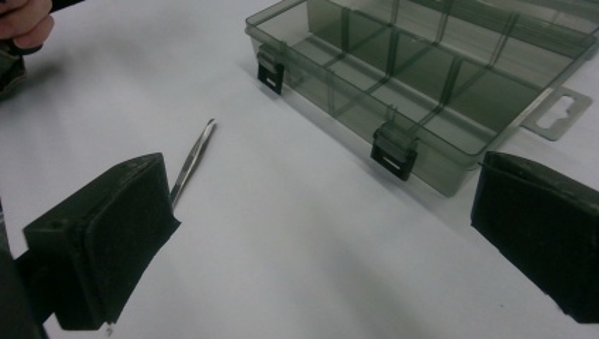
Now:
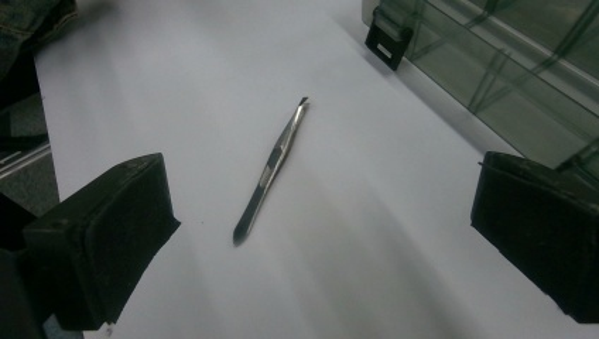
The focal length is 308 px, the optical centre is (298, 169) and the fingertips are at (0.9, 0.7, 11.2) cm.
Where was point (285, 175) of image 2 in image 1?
[198, 176]
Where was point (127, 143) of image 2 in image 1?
[70, 173]
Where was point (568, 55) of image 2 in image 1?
[398, 75]
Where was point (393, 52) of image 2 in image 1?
[276, 82]
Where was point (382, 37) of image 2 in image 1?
[268, 73]
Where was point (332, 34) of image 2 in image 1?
[235, 75]
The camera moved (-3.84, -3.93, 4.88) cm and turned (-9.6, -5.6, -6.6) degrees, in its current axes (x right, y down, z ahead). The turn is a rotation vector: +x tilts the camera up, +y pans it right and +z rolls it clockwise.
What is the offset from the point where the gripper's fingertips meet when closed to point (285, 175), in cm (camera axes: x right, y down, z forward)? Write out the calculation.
Match in image 1: (198, 176)
Lens distortion: small
Without the rotation = (198, 176) rotated by (9.6, 5.6, 6.6) degrees = (232, 115)
Disparity in y = 115 - 175 = -60 px
Pixels from centre = 115 - 169 = -54 px
Depth = (focal length * move down - pixels from centre * move ahead) / disparity = (308 * (-3.93) - (-54) * 4.88) / (-60) = (-1210.44 - (-263.52)) / (-60) = -946.92 / (-60) = 15.8 cm
Right of the camera = (x - centre x) * depth / focal length = (285 - 298) * 15.8 / 308 = -0.7 cm
Down from the camera = (y - centre y) * depth / focal length = (175 - 169) * 15.8 / 308 = 0.3 cm
From the fingertips = (right, down, depth) - fingertips = (-0.7, 0.3, 15.8) - (0.9, 0.7, 11.2) = (-1.6, -0.4, 4.6) cm
Between the fingers? no
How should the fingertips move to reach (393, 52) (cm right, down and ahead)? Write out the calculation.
Match in image 1: (276, 82)
Lens distortion: small
Without the rotation = (276, 82) rotated by (9.6, 5.6, 6.6) degrees = (320, 23)
Disparity in x = 320 - 393 = -73 px
Pixels from centre = 320 - 298 = 22 px
Depth = (focal length * move right - pixels from centre * move ahead) / disparity = (308 * (-3.84) - 22 * 4.88) / (-73) = (-1182.72 - 107.36) / (-73) = -1290.08 / (-73) = 17.7 cm
Right of the camera = (x - centre x) * depth / focal length = (393 - 298) * 17.7 / 308 = 5.5 cm
Down from the camera = (y - centre y) * depth / focal length = (52 - 169) * 17.7 / 308 = -6.7 cm
From the fingertips = (right, down, depth) - fingertips = (5.5, -6.7, 17.7) - (0.9, 0.7, 11.2) = (4.6, -7.4, 6.5) cm
Between the fingers? no
